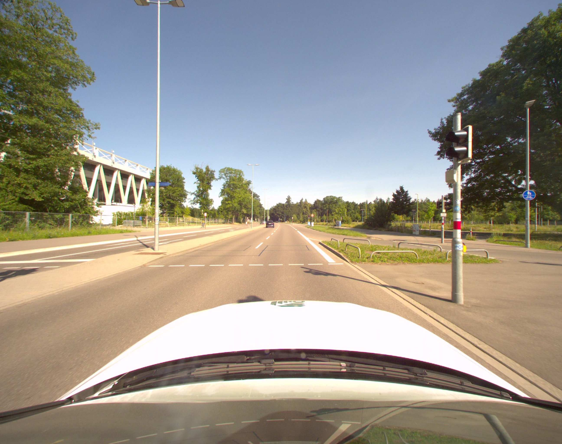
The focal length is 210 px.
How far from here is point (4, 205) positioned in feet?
56.5

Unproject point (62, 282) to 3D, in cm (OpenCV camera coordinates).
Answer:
(-569, 157, 539)

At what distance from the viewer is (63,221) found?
26.0 m

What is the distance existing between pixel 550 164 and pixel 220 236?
2509 centimetres

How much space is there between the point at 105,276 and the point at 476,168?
37083mm

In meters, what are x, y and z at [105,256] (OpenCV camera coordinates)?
(-7.55, 1.48, 8.88)

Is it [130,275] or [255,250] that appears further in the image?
[255,250]

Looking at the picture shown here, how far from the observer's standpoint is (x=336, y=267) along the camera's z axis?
270 inches

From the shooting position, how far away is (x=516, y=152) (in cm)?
1697

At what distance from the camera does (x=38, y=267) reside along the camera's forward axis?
7.34 metres

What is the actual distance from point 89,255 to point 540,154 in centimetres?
2871

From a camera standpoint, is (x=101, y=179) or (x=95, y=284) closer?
(x=95, y=284)

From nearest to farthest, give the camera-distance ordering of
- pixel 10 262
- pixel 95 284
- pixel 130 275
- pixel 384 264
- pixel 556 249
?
pixel 95 284 → pixel 130 275 → pixel 384 264 → pixel 10 262 → pixel 556 249

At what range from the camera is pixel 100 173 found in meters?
76.3

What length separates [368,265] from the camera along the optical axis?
23.3 feet

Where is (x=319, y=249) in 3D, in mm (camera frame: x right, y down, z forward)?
(1879, 1512, 11263)

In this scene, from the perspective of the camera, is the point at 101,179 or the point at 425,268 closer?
the point at 425,268

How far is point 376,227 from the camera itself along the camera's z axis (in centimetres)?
3234

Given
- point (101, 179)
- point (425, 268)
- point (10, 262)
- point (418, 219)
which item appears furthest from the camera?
point (101, 179)

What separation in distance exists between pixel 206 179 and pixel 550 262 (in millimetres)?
75215

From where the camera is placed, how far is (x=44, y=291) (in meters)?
4.80

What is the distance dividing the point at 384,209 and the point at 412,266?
27.2 m

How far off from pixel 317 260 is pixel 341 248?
2.63 m
